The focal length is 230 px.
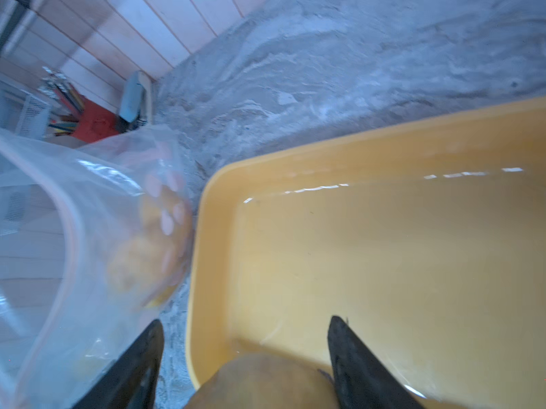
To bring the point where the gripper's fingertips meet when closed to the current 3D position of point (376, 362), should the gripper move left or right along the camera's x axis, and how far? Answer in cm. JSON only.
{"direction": "right", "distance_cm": 3.9}

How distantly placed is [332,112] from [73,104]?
1.782ft

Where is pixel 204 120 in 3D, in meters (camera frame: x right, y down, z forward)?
(-0.137, -0.153, 0.434)

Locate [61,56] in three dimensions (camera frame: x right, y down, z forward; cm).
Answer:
(-50.2, -33.0, 48.3)

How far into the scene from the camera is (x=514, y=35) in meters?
0.25

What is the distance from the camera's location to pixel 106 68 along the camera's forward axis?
0.52m

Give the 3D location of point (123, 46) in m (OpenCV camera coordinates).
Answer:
(-0.342, -0.337, 0.481)

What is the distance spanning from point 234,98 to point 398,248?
0.34m

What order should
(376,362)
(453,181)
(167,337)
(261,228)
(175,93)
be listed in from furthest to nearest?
(175,93) → (167,337) → (261,228) → (453,181) → (376,362)

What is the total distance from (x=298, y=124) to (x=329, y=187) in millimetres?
102

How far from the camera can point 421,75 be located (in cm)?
27.6

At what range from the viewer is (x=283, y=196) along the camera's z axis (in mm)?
316

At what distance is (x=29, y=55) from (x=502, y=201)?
87.1cm

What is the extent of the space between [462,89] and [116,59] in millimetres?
659

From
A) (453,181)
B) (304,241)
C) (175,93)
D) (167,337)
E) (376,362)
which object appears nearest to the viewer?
(376,362)

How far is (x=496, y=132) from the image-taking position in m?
0.20

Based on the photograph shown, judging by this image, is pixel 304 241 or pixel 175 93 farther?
pixel 175 93

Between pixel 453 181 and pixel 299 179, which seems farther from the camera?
pixel 299 179

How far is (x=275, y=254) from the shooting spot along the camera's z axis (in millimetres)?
304

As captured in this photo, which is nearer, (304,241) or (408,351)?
(408,351)

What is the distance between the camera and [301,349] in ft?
0.87

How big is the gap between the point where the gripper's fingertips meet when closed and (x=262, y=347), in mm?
223

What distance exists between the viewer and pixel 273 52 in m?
0.39

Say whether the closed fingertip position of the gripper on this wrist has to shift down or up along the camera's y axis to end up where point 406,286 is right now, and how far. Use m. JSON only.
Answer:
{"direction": "down", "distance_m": 0.024}

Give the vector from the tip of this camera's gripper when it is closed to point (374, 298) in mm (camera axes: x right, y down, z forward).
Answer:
(111, 40, 152)

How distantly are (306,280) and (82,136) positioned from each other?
1.845ft

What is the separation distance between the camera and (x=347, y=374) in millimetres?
76
